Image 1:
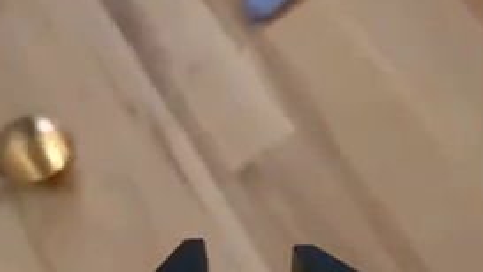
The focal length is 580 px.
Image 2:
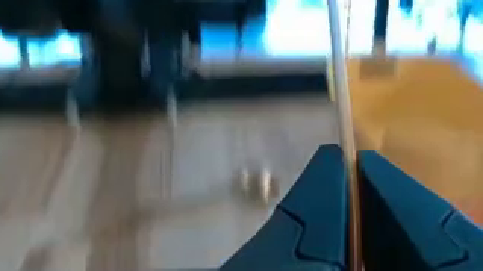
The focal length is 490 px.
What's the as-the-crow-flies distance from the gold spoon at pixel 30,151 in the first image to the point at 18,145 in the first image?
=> Roughly 0.009 m
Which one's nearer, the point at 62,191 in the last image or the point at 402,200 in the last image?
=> The point at 402,200 in the last image
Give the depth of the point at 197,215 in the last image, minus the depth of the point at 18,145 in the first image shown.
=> 0.139 m
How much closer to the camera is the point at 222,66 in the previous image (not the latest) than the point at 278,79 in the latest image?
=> 0.367 m
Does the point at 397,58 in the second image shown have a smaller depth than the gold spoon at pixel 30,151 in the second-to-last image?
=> No
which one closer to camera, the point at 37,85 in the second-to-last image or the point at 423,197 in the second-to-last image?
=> The point at 423,197 in the second-to-last image
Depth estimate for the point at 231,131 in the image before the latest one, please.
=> Roughly 0.263 m
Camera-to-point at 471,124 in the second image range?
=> Roughly 0.485 m
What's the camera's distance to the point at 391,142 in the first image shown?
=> Roughly 0.241 m
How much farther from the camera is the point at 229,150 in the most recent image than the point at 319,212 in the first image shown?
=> 0.278 m
